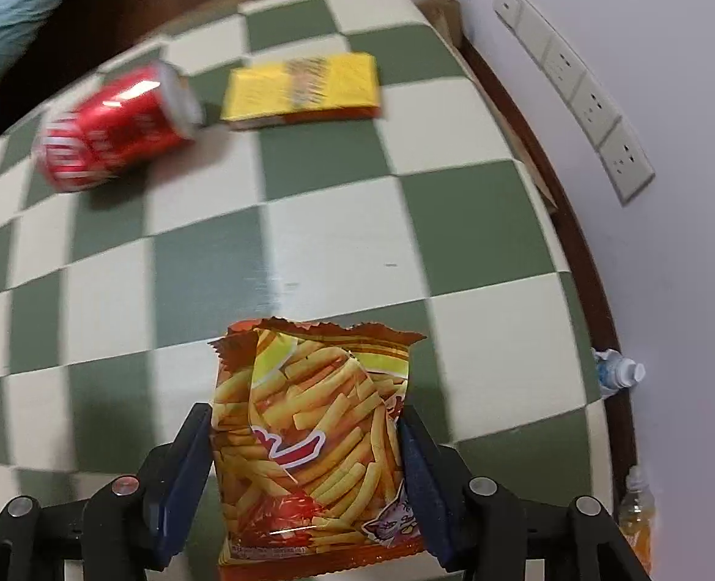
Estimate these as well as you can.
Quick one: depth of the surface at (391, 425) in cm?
9.8

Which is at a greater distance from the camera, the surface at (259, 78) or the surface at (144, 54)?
surface at (144, 54)

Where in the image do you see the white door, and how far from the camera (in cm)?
No white door in this image

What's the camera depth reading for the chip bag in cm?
9.1

